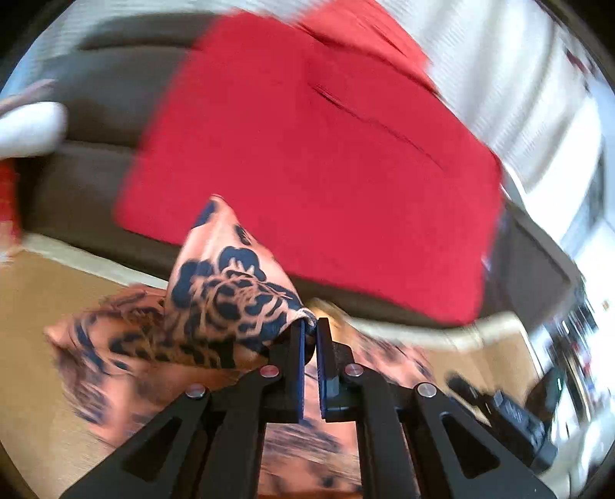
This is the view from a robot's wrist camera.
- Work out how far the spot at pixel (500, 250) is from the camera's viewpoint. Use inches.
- Approximately 28.6 in.
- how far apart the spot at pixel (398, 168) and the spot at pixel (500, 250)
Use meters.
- Close to 0.708 m.
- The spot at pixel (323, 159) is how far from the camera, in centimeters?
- The spot at pixel (323, 159) sits about 35.8 cm away.
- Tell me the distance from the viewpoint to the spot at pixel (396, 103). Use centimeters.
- 38.2 cm.
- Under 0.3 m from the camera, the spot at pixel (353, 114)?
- No.
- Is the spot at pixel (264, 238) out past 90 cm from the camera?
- No.
